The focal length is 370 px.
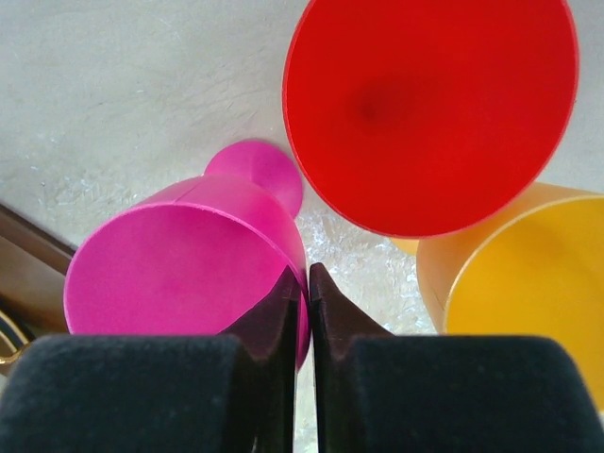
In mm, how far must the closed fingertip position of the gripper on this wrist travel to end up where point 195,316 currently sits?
61

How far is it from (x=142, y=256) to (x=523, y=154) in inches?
5.82

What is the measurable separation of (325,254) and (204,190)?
0.17 m

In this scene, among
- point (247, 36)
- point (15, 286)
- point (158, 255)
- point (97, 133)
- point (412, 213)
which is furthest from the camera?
point (15, 286)

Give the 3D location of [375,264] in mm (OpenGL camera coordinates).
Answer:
(53, -26, -292)

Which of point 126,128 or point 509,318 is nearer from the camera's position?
point 509,318

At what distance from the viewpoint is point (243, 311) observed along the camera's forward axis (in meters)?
0.18

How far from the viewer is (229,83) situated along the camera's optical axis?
0.26 meters

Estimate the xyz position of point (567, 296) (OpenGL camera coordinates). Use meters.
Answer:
(0.116, -0.029, -0.164)

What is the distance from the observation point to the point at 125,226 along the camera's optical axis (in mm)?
142

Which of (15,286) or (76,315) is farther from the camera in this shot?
(15,286)

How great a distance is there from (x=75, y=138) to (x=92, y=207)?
53 millimetres

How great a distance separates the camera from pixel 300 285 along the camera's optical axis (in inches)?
4.85

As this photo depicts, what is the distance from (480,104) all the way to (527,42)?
0.97 inches

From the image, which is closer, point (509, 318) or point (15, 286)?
point (509, 318)

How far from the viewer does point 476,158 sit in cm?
13.0

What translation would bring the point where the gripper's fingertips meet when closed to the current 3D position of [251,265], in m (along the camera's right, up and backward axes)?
(-0.028, -0.002, -0.042)

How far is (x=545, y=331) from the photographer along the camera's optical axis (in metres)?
0.16

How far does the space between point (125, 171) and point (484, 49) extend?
251 millimetres

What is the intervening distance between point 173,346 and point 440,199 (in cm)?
11.2

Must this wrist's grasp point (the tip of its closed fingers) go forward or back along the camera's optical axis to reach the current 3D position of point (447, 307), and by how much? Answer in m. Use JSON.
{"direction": "back", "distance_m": 0.029}

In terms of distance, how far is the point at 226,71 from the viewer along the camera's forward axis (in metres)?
0.26

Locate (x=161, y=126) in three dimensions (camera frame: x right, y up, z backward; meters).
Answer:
(-0.107, 0.076, -0.269)

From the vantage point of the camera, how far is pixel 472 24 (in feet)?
0.40

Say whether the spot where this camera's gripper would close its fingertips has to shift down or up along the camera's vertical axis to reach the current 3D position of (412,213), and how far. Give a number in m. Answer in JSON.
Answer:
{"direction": "up", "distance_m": 0.022}

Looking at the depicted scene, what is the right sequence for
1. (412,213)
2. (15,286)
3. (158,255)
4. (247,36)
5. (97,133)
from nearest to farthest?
1. (412,213)
2. (158,255)
3. (247,36)
4. (97,133)
5. (15,286)

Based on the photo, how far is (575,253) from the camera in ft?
0.54
